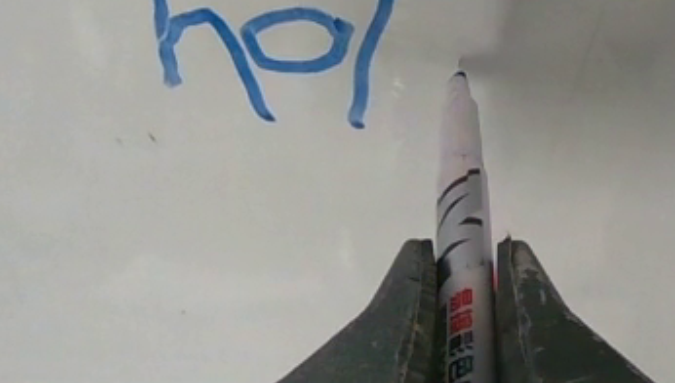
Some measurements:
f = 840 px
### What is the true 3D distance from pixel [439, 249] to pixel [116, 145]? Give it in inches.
4.6 in

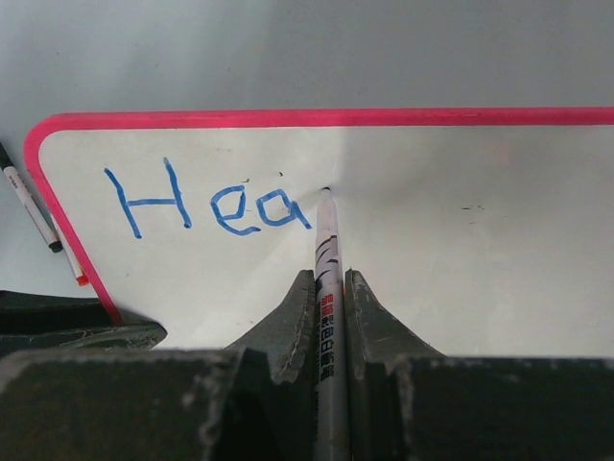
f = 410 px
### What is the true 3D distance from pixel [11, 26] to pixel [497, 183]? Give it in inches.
21.1 in

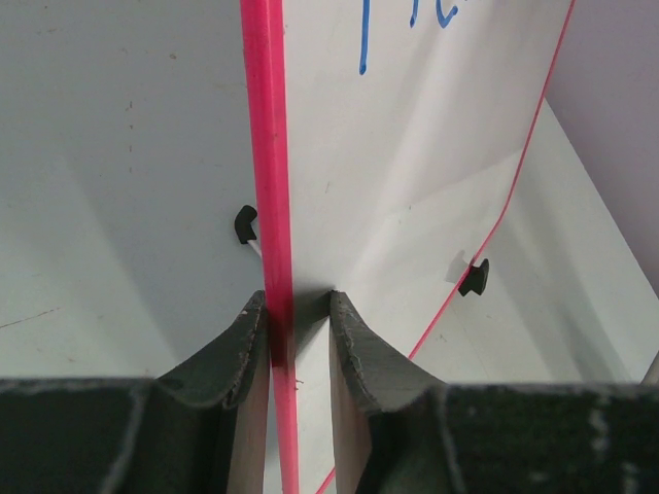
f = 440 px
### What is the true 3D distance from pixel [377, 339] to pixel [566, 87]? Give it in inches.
29.0 in

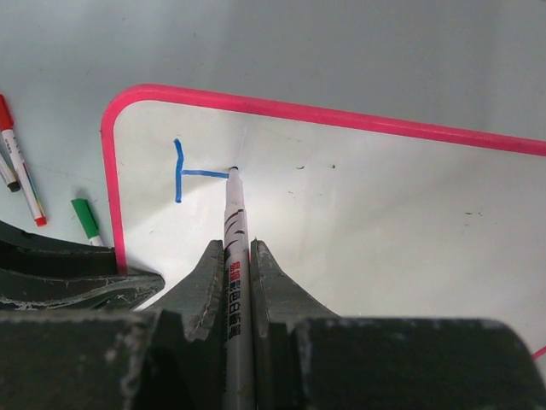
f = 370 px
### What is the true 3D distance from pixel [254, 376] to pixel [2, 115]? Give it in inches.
15.2 in

